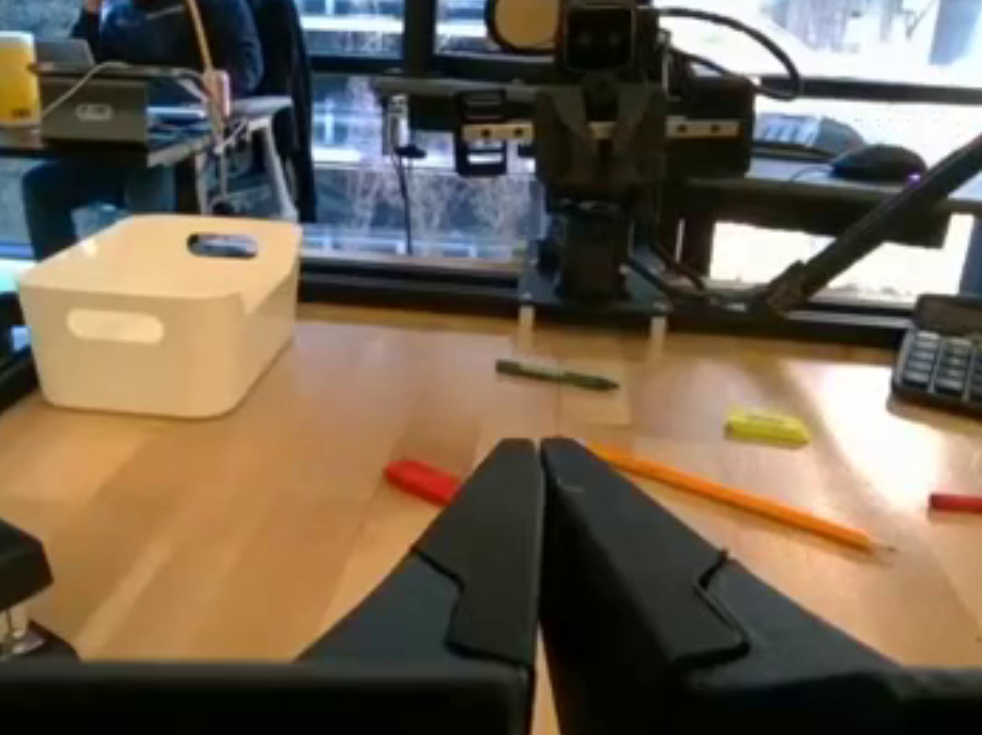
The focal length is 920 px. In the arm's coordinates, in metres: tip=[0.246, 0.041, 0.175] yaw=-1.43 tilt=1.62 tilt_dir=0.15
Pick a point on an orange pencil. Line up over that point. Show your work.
Orange pencil: pixel (742, 498)
Going straight down, the gripper lands: below the image
Gap right in the image ~ 0.151 m
Gap up in the image ~ 0.342 m
Image right, in the arm's axes = (cos(yaw), sin(yaw)) = (cos(-1.43), sin(-1.43)) = (0.140, -0.990)
Image up, in the arm's axes = (-sin(yaw), cos(yaw)) = (0.990, 0.140)
Move = gap right * image right + gap up * image up = 0.151 * (0.140, -0.990) + 0.342 * (0.990, 0.140) = (0.360, -0.102) m
Goal = tip + move = (0.246, 0.041) + (0.360, -0.102) = (0.606, -0.061) m
Length of the move = sqrt(0.360**2 + (-0.102)**2) = 0.374 m
Already lined up (within 0.02 m)? 0.374 >= 0.02, so no
